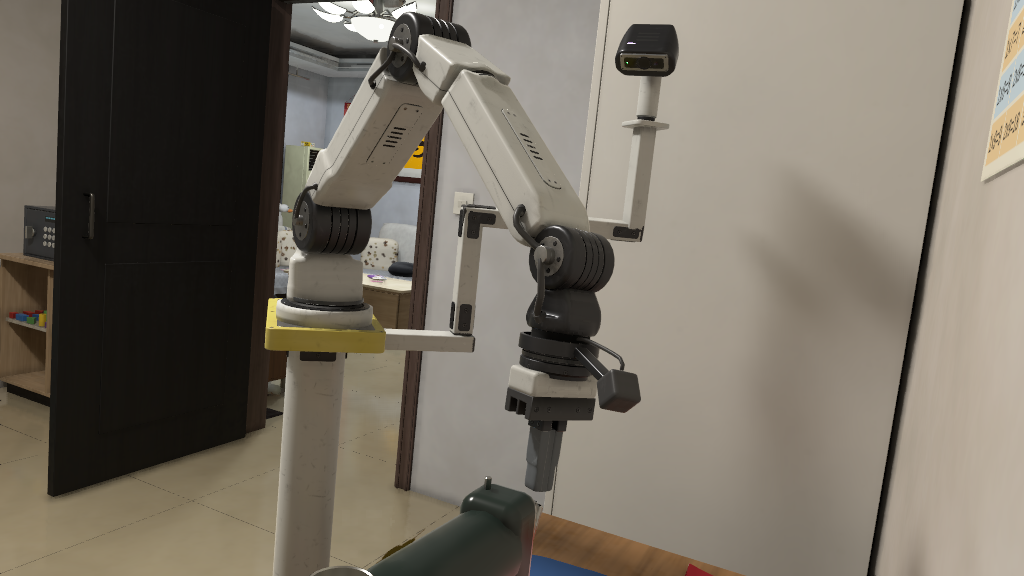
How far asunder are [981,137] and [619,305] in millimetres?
702

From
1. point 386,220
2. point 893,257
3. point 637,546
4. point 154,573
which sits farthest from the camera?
point 386,220

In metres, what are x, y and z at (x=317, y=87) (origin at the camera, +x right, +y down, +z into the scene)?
(-2.267, -2.337, 8.251)

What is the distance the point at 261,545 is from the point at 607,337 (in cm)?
164.2

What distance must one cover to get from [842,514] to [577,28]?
1.876 metres

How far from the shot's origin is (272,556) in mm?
2311

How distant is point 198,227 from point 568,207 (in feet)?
8.765

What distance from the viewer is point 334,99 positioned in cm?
837.2

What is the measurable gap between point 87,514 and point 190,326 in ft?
2.659

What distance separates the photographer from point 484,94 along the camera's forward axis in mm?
683

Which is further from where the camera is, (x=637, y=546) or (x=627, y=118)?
(x=627, y=118)

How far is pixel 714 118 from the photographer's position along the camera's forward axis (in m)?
1.231

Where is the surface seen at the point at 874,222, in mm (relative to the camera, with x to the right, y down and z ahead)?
(578, -104, 1129)

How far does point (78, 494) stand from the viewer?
2602 mm

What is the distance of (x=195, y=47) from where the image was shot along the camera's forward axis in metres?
2.791

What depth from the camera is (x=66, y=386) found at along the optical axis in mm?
2528

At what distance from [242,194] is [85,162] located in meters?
0.704

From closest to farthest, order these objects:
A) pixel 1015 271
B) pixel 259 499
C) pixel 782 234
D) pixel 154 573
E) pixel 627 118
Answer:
pixel 1015 271, pixel 782 234, pixel 627 118, pixel 154 573, pixel 259 499

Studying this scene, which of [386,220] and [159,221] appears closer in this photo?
[159,221]

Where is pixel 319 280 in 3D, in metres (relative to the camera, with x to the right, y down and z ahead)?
(-0.274, -0.011, 1.009)

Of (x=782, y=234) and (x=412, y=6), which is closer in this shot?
(x=782, y=234)

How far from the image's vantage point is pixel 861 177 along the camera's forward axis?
3.718 feet

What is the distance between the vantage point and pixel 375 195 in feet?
3.189
